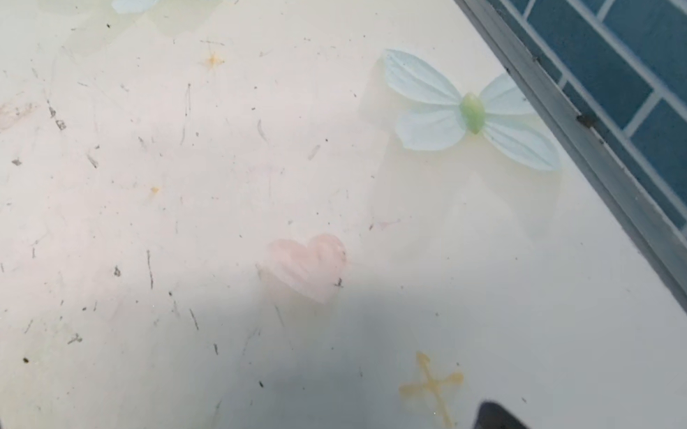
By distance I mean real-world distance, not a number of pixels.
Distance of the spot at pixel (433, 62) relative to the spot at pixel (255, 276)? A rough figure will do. 19 centimetres.
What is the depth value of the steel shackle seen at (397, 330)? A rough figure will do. Not in frame.
